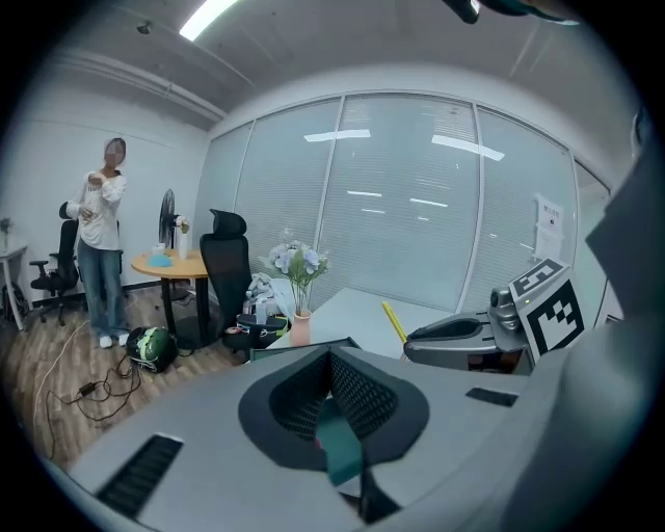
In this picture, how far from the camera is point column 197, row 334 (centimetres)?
Approx. 118.6 cm
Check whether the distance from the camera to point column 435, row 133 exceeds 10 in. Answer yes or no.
Yes
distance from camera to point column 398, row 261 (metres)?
Approx. 1.030 m
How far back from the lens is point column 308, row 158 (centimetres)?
Approx. 120.8 cm
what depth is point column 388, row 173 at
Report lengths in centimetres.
Approx. 99.7 cm
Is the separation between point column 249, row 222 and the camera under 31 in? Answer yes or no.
No
